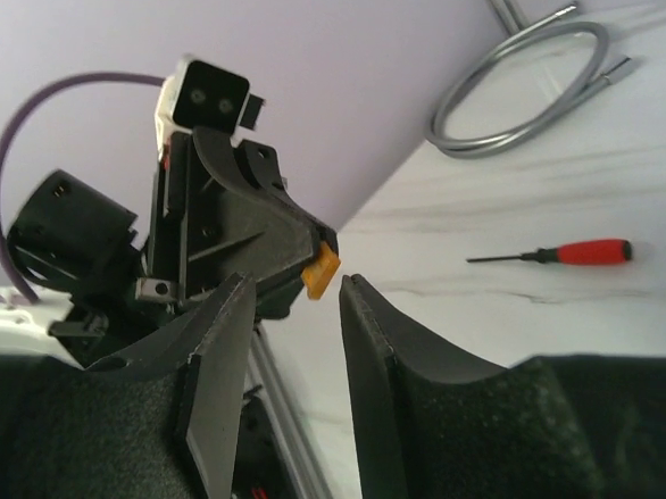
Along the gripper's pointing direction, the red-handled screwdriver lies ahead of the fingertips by 15 centimeters.
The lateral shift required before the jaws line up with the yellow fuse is 1 centimeter right.
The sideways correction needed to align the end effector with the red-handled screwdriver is 27 centimeters right.
